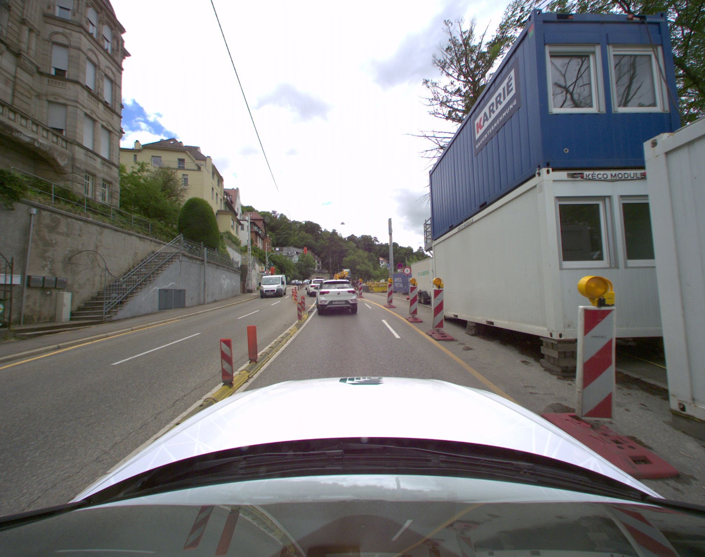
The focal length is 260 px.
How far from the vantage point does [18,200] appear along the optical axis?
8.72 meters

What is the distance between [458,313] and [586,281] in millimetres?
3949

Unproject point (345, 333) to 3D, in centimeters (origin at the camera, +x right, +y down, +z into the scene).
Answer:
(-33, 158, 745)

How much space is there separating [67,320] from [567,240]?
17018 mm

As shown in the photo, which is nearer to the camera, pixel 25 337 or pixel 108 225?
pixel 25 337

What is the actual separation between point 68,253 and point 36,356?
6.24 metres

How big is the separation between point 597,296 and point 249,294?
96.2 ft

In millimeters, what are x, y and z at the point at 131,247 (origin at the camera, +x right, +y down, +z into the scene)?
(-11789, -1501, 13745)

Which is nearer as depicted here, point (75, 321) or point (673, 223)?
point (673, 223)

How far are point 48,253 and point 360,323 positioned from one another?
38.8 feet

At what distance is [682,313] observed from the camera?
2.60m

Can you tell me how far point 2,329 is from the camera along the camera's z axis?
24.0 feet

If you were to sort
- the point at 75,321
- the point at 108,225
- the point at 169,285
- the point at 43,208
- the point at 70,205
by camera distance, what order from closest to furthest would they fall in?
1. the point at 43,208
2. the point at 75,321
3. the point at 70,205
4. the point at 108,225
5. the point at 169,285

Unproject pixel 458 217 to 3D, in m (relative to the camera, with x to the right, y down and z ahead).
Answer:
(3.02, -1.73, 7.87)

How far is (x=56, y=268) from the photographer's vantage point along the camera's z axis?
10.1 meters

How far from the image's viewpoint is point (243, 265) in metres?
36.0

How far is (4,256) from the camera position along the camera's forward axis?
27.8 ft

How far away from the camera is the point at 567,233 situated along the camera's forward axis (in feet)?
21.3

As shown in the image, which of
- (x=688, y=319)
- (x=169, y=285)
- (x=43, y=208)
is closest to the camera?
(x=688, y=319)

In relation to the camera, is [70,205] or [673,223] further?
[70,205]

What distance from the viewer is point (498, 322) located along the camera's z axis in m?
5.86

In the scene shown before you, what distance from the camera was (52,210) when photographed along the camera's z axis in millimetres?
9842

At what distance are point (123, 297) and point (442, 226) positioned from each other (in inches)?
541
